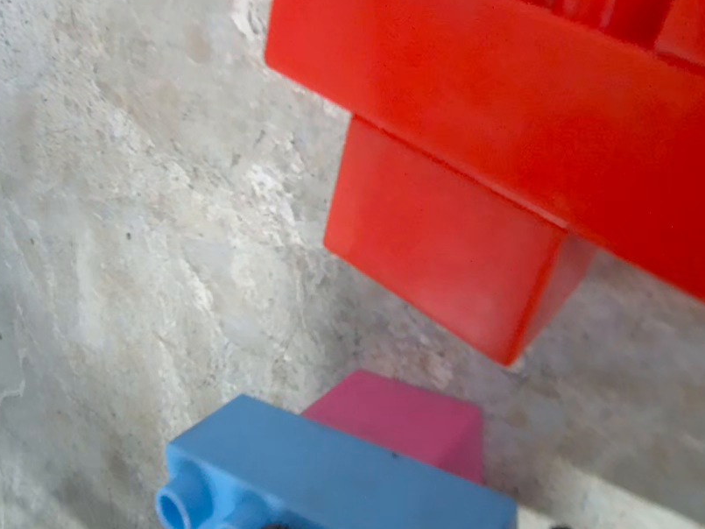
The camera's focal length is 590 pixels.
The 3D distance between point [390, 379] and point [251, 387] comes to five centimetres.
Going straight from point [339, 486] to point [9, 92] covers sixteen centimetres.
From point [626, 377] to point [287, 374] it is eight centimetres.
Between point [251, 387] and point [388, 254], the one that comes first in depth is point [388, 254].
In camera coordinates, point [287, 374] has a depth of fifteen centimetres.
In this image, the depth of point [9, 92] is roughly twenty centimetres.
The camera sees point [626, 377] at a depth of ten centimetres.
